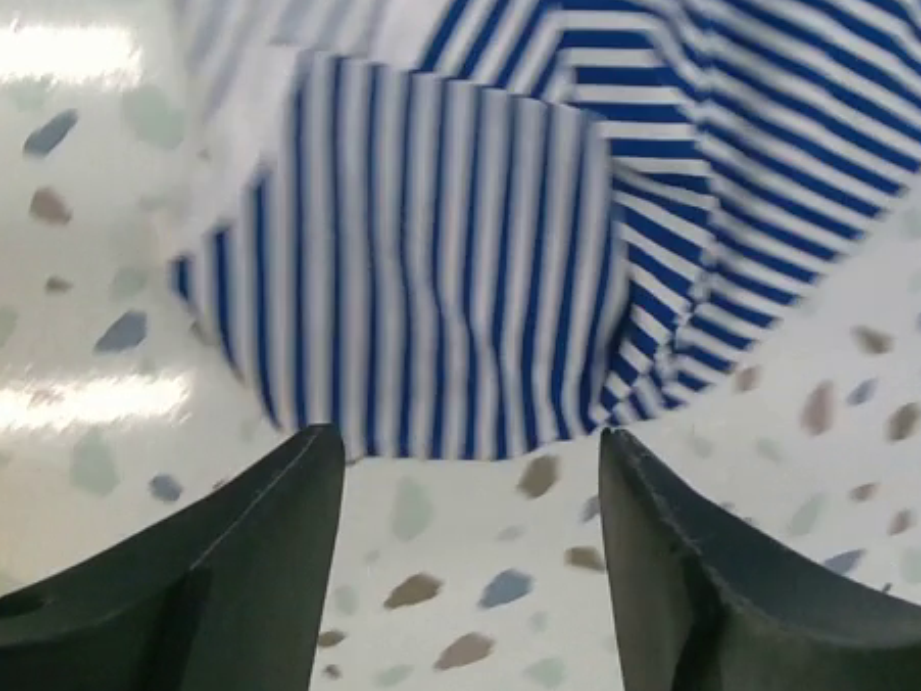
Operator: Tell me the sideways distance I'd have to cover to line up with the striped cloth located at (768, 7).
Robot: Estimate: 92 mm right.
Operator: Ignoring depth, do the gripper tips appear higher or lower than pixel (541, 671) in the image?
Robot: The gripper tips are higher in the image.
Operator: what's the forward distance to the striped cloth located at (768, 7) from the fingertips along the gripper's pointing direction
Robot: 161 mm in the pointing direction.
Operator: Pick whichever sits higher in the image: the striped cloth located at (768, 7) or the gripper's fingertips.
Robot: In the image, the striped cloth located at (768, 7) appears higher than the gripper's fingertips.
